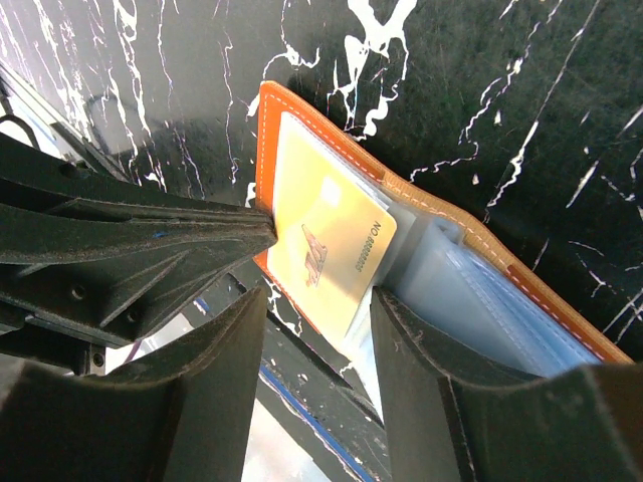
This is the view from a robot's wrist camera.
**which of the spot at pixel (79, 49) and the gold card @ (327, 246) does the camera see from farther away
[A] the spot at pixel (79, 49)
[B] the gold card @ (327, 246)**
A

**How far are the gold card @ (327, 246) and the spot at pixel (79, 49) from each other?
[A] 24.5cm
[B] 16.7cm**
A

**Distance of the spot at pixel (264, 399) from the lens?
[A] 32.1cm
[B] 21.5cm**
A

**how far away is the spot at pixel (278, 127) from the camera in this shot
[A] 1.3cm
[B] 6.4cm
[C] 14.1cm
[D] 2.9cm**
C

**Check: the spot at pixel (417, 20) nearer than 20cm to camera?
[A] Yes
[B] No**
A

